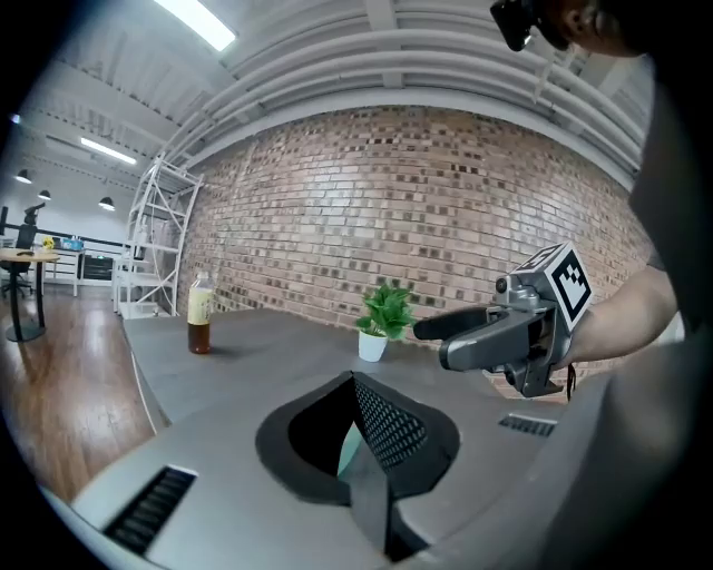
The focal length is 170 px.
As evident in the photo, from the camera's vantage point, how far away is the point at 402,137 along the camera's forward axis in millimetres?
848

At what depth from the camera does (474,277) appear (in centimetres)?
73.3

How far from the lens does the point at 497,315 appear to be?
0.500 feet

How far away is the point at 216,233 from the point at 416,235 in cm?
164.4

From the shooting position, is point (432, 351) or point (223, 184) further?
point (223, 184)

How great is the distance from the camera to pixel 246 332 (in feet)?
1.844

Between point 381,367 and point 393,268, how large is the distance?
49.2 centimetres

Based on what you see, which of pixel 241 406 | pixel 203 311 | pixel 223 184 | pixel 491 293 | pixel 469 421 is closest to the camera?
pixel 241 406

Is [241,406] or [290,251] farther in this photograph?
[290,251]

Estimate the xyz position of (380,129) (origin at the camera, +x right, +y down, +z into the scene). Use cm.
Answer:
(16.8, -103.8, 88.8)

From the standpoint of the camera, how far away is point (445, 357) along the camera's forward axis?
0.107 metres

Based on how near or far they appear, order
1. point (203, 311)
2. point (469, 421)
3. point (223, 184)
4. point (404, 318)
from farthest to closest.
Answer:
point (223, 184) → point (404, 318) → point (203, 311) → point (469, 421)

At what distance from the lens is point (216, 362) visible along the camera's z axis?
331 mm

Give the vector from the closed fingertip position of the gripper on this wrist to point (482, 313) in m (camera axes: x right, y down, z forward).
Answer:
(0.145, -0.017, 0.062)

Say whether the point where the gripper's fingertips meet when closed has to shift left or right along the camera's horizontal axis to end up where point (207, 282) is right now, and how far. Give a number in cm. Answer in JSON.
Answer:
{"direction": "left", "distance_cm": 39.5}

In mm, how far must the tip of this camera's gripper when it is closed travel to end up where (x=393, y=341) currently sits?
775

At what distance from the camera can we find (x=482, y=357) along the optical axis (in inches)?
3.90

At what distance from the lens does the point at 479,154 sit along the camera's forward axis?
724mm

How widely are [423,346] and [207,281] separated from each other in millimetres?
907

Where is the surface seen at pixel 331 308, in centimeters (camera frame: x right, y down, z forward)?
(-13.3, 14.1, 91.6)

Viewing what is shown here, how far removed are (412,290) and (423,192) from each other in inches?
21.22

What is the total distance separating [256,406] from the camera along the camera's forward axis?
9.65 inches

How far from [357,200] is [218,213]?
1353 millimetres

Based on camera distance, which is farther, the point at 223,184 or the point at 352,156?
the point at 223,184

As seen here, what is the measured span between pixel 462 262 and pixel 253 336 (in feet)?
3.212

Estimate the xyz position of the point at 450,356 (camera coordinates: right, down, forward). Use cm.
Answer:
(6.8, 5.3, 10.5)

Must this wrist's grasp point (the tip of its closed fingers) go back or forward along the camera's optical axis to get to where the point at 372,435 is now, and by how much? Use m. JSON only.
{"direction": "back", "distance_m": 0.038}
